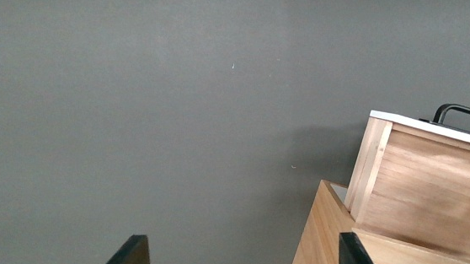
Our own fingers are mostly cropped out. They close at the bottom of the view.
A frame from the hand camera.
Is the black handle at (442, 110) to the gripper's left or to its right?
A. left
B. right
B
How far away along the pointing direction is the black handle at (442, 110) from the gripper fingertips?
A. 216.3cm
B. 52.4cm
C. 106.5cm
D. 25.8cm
D
